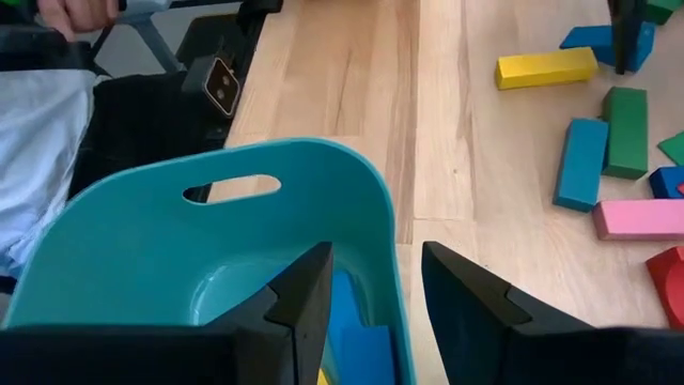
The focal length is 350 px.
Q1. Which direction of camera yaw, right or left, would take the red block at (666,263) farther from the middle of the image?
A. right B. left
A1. B

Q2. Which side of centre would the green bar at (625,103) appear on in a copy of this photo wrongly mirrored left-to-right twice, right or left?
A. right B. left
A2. A

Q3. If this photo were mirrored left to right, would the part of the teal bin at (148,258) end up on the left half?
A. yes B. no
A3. B

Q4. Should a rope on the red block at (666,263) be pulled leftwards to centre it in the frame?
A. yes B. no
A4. A

